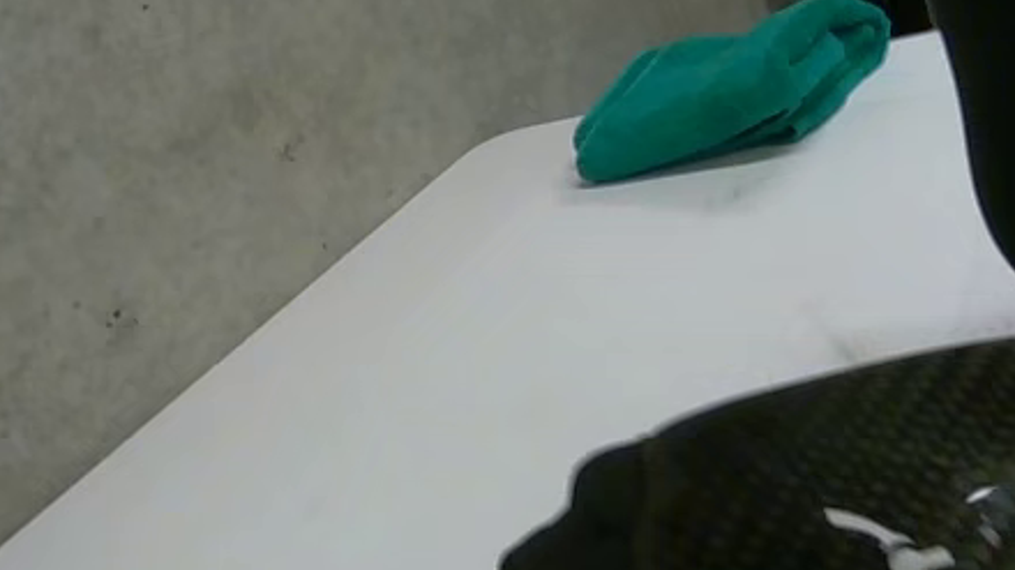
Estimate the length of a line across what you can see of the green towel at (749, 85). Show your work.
Physical size ≈ 24.1 cm
Edges: (575, 144), (885, 41)
Apparent size = √((885 − 575)² + (144 − 41)²) = 327 px
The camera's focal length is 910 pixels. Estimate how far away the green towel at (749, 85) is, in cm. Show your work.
Distance from the camera = focal length × physical size ÷ apparent size = 910 × 24.1 ÷ 327 = 67.1 cm
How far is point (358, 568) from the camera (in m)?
0.39
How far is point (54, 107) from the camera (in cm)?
63.0
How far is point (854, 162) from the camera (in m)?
0.55
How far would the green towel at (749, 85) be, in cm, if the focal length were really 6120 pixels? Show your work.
Distance from the camera = focal length × physical size ÷ apparent size = 6120 × 24.1 ÷ 327 = 451.0 cm
